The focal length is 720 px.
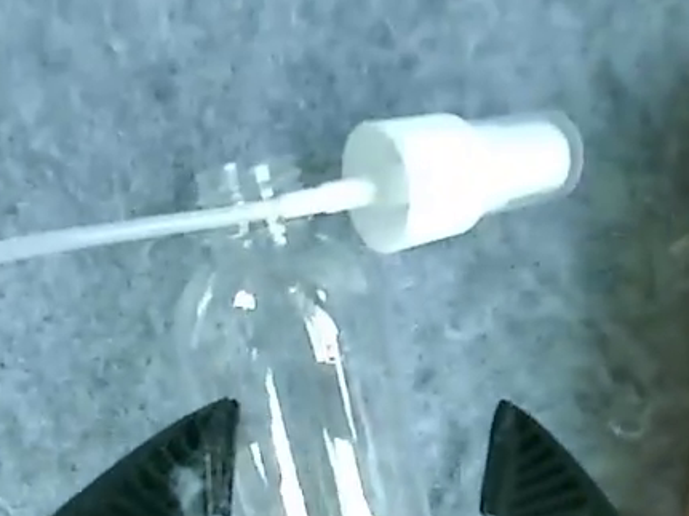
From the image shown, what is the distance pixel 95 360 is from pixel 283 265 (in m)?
0.046

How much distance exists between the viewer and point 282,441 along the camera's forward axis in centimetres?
16.1

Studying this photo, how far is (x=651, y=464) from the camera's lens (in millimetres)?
170

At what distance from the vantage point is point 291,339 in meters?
0.154

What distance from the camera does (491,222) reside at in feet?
0.498

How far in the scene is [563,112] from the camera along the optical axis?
5.80 inches

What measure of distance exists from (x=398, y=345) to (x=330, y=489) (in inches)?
1.51

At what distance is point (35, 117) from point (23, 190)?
15 mm

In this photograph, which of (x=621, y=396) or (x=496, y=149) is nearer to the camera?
(x=496, y=149)

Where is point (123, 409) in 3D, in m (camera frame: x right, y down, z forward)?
(-0.049, 0.034, 0.156)

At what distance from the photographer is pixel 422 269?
0.153 metres

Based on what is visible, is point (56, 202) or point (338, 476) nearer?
point (56, 202)

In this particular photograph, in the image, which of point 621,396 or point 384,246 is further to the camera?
point 621,396

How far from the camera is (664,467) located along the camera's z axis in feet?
0.560

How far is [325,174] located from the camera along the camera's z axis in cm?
14.6

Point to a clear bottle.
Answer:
(312, 512)

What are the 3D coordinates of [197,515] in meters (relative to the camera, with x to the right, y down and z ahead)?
(-0.021, 0.037, 0.101)

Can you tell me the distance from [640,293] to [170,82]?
0.107 metres
